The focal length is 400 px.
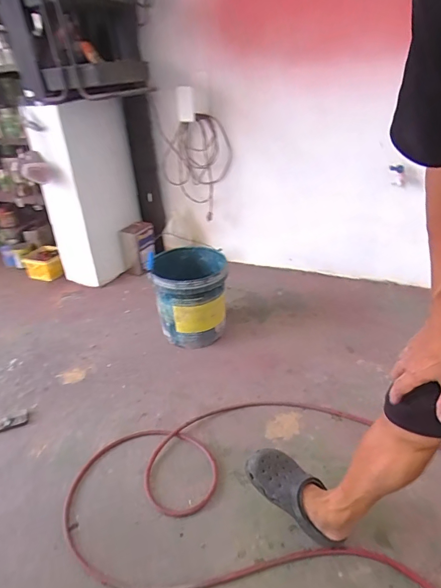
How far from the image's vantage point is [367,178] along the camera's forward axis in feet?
5.829

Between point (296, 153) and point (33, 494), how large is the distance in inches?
69.96

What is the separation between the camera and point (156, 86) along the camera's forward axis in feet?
6.076

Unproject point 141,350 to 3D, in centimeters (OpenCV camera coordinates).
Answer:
(-32.1, 22.8, 160.7)

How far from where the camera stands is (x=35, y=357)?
1.657 metres

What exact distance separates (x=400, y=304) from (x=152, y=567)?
1.410m

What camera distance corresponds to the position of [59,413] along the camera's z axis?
4.365 ft

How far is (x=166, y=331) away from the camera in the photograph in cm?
159.4

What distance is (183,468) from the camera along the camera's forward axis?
1131mm

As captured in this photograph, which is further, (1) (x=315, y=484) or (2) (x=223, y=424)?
(2) (x=223, y=424)

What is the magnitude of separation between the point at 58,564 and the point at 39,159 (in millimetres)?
1640

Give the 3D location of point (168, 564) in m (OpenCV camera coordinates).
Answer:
(-0.118, 0.616, 0.916)

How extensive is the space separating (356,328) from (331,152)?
2.885 ft

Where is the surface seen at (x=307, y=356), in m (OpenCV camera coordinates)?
(0.334, 0.237, 1.519)

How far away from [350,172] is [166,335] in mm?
1133

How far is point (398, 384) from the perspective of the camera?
596 mm

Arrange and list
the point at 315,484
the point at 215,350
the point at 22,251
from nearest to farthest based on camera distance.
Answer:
1. the point at 315,484
2. the point at 215,350
3. the point at 22,251

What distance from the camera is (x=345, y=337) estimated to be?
5.245 ft

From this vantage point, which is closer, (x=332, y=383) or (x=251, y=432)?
(x=251, y=432)

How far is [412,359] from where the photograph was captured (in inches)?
22.04

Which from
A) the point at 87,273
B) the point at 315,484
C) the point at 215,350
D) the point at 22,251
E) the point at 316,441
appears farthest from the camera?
the point at 22,251

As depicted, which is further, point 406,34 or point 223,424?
point 406,34

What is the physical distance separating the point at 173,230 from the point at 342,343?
1.126 metres
